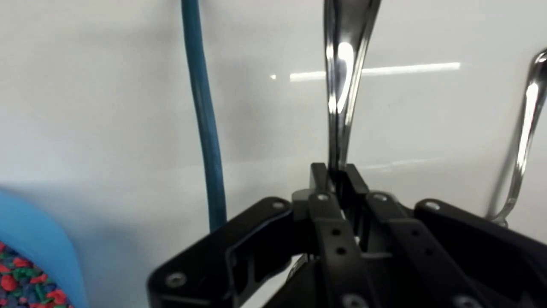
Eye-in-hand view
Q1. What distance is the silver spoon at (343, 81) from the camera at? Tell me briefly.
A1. 138 millimetres or so.

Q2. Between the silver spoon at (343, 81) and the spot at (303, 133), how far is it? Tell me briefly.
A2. ~81 millimetres

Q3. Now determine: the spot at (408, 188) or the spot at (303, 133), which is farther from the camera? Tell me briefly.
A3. It would be the spot at (408, 188).

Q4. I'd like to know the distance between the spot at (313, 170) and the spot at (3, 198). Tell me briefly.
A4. My estimate is 168 millimetres.

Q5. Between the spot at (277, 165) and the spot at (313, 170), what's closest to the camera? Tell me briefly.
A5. I'd say the spot at (313, 170).

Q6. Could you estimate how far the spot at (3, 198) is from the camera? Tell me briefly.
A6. Maybe 171 millimetres.

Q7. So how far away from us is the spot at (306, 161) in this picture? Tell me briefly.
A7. Maybe 224 millimetres.

